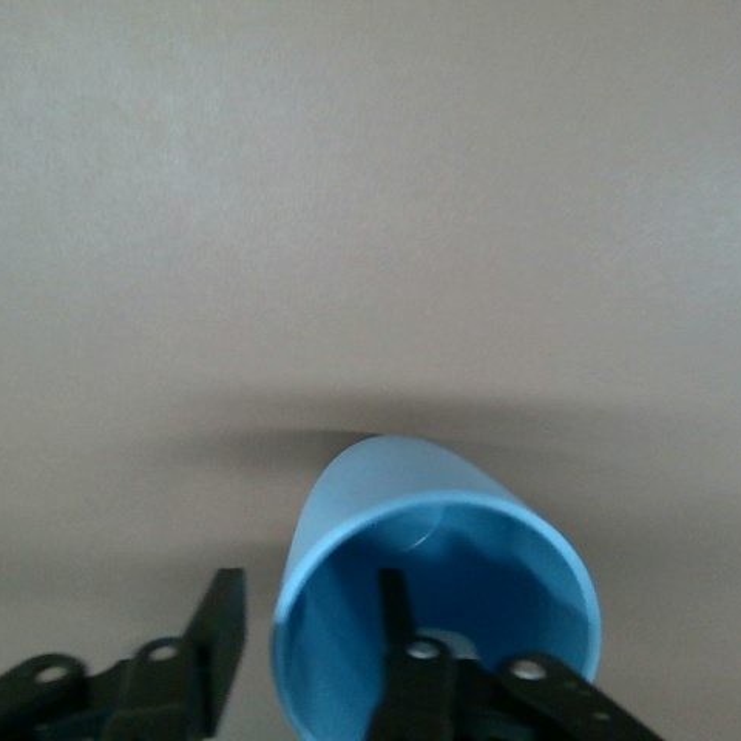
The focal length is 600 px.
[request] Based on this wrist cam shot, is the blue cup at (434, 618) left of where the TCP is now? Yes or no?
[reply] No
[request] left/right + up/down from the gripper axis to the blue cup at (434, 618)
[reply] Right: 1.6 inches / down: 1.0 inches
